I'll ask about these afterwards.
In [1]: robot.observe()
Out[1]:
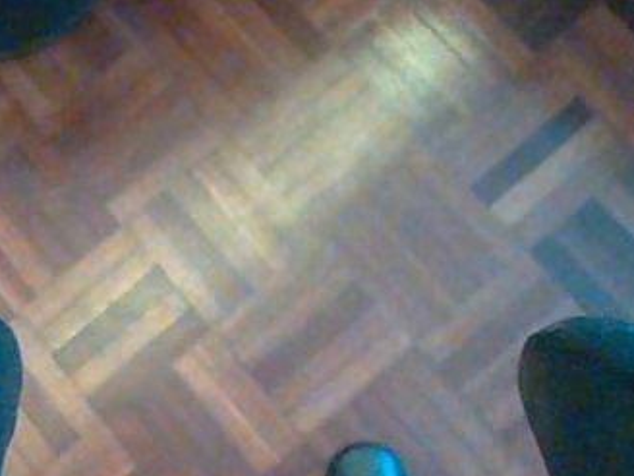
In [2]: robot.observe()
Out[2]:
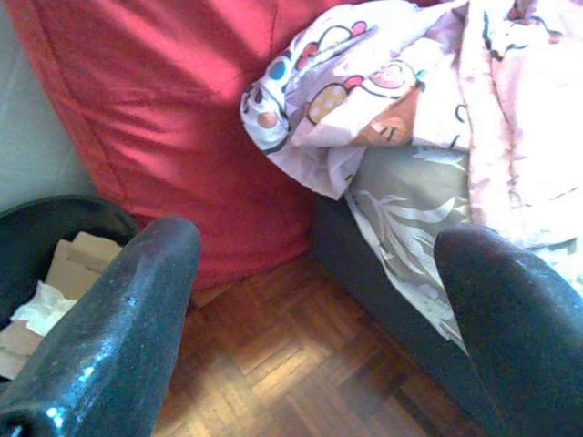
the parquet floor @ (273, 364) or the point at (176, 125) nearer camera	The point at (176, 125)
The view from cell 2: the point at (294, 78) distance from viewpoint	21.6 inches
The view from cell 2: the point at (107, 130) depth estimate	19.6 inches
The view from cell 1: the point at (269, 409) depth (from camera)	26.4 inches
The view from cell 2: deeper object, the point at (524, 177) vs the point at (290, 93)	The point at (290, 93)
